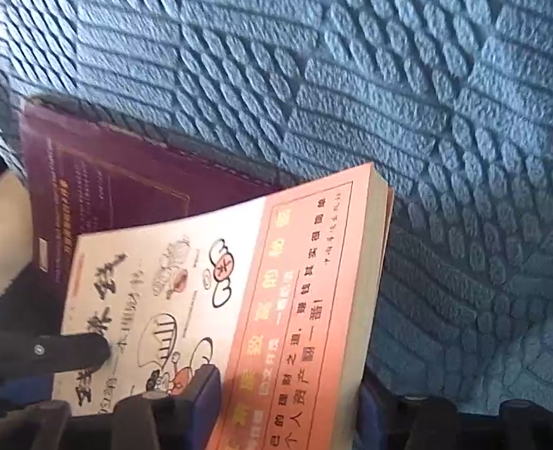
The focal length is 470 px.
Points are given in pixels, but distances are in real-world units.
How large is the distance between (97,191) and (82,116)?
0.044 m

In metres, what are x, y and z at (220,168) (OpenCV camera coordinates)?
(-0.026, -0.026, 0.219)

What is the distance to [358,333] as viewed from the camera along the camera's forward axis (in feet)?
0.405

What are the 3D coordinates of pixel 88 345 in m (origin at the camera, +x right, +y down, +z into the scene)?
(-0.093, 0.057, 0.212)

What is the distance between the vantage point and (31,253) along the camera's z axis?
30.2 cm

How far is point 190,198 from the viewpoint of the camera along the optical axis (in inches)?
8.98

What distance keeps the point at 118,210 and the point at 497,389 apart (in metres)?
0.210

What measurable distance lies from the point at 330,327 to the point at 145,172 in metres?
0.147

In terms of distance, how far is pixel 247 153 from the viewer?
0.705 ft

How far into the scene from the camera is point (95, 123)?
0.235 metres

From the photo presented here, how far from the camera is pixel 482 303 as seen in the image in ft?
0.622

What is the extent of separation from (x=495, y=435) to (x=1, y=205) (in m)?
0.343

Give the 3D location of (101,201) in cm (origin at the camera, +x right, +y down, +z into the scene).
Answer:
(-9.9, -1.5, 25.5)

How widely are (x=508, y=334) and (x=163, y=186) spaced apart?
0.178m

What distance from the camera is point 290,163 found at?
0.209 metres

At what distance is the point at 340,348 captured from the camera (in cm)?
12.1

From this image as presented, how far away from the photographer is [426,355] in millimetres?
198

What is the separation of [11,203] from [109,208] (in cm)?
11.7
